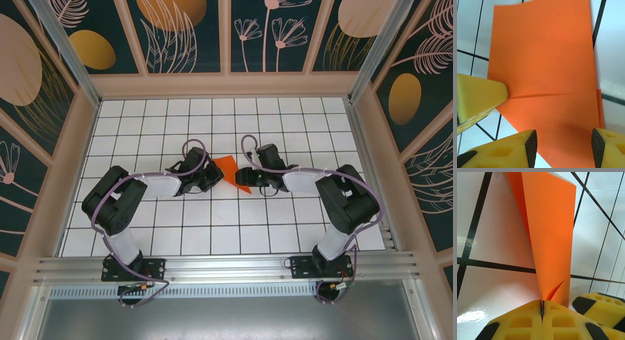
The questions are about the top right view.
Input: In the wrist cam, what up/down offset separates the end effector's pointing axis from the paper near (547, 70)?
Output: Up 0.027 m.
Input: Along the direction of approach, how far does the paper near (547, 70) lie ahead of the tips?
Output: 0.054 m.
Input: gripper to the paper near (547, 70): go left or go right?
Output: Left.
